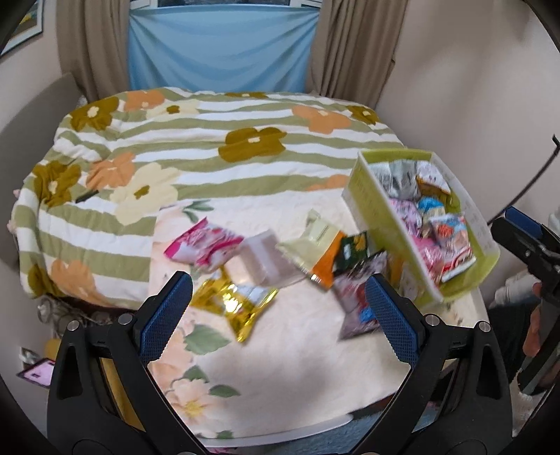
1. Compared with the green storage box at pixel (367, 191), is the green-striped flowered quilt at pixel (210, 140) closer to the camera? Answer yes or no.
no
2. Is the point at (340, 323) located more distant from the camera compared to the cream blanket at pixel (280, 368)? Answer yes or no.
yes
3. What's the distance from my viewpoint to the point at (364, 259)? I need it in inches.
roughly 13.1 inches
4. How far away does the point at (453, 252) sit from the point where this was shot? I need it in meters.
roughly 0.313 meters
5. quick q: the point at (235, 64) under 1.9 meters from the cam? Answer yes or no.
yes
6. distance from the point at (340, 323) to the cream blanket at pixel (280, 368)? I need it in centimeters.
roughly 11.7 centimeters
